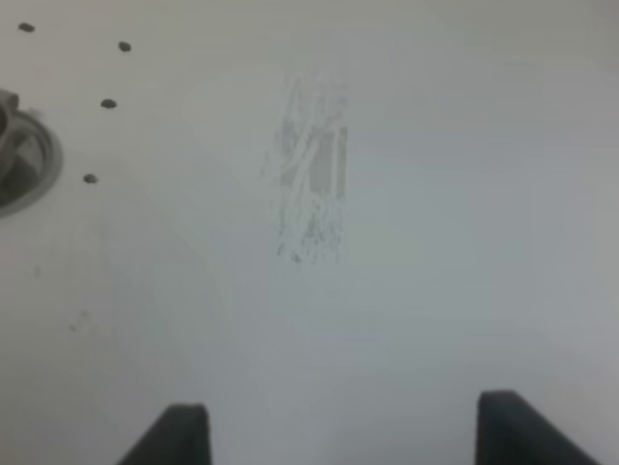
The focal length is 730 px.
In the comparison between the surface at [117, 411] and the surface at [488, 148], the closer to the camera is the surface at [117, 411].
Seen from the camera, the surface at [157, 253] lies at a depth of 40 cm.
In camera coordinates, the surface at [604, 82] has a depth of 53 cm.
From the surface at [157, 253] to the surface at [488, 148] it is 22 cm.
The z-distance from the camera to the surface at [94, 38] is 52 cm.
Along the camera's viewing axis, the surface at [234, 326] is 38 cm out.
